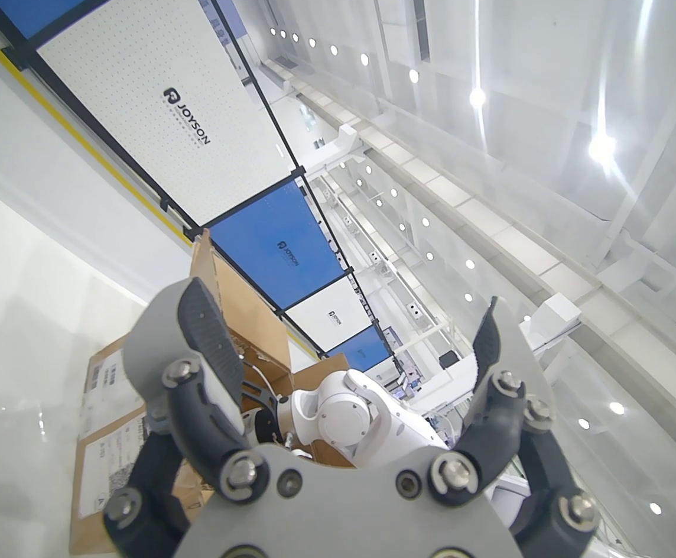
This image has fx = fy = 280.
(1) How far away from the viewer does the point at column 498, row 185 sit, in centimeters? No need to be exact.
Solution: 547 cm
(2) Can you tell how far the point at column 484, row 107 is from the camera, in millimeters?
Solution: 4875 mm
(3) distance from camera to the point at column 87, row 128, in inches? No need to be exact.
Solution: 73 in
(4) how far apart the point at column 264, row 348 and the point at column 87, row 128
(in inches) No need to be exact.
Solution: 92 in
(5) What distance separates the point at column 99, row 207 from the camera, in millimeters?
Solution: 1645 mm
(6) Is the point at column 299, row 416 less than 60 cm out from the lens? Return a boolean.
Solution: true
